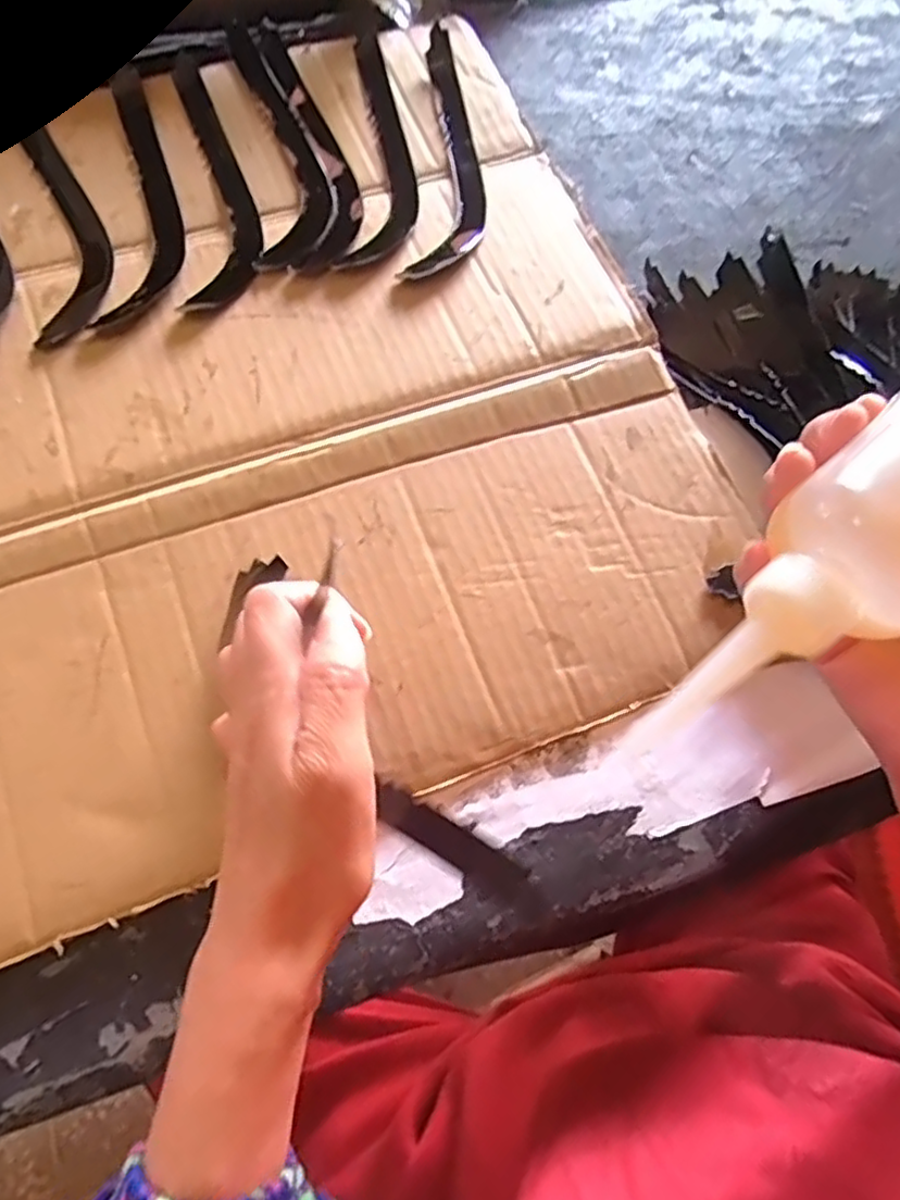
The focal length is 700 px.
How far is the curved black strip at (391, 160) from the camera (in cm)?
43.9
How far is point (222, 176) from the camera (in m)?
0.43
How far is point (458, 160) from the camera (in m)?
0.43
